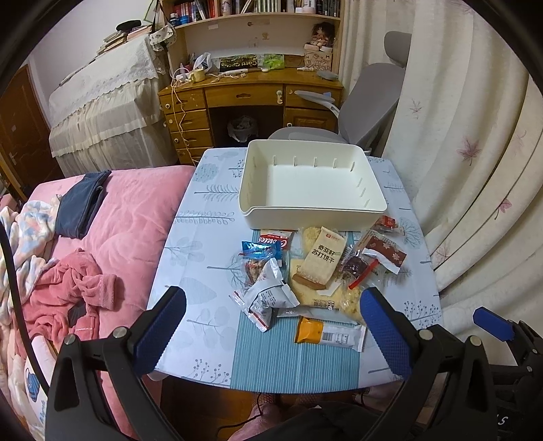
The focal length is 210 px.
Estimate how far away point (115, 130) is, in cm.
111.9
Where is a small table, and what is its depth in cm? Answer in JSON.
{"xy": [210, 346], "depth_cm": 33.0}
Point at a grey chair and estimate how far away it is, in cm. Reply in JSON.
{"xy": [367, 112], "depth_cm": 68.7}
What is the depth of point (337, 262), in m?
0.379
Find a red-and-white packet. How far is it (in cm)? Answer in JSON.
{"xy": [384, 251], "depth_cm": 35.8}
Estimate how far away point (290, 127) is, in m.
1.112
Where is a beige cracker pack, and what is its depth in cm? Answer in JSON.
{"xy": [322, 260], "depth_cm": 38.3}
